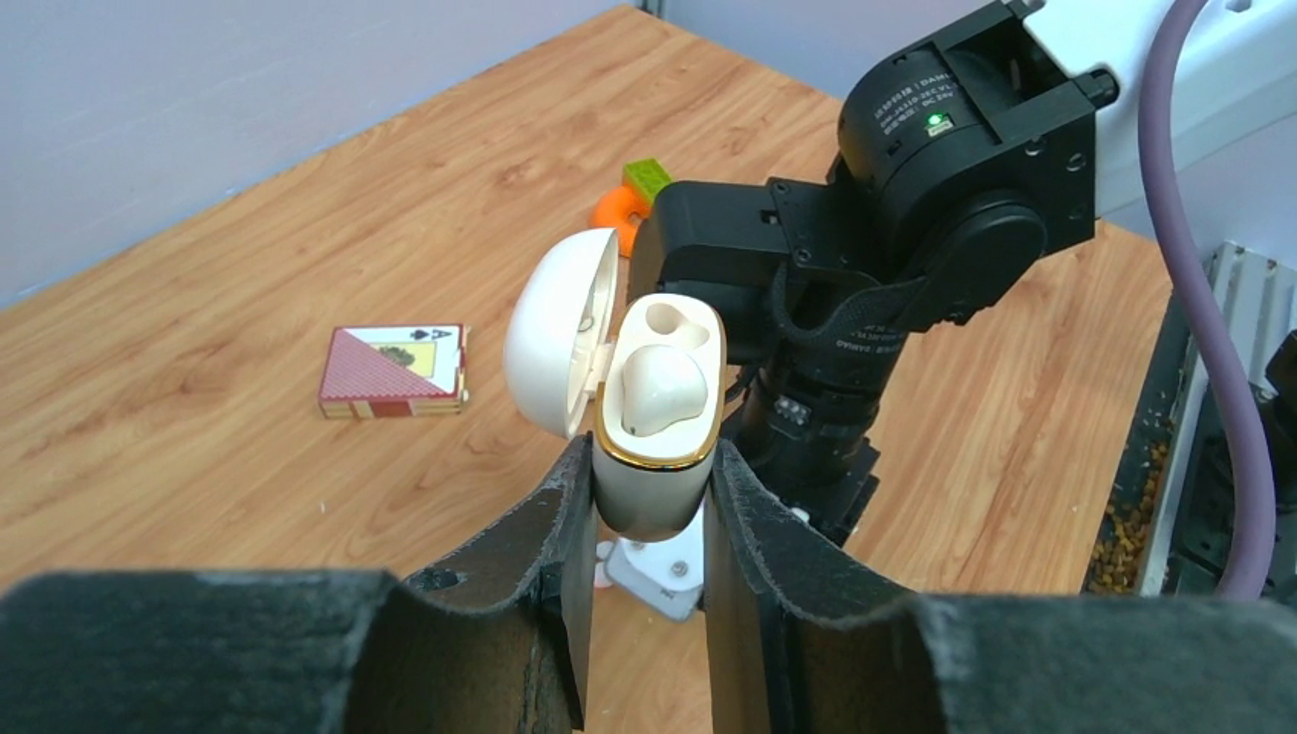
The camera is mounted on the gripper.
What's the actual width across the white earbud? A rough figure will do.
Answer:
roughly 14 mm
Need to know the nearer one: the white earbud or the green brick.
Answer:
That would be the white earbud.
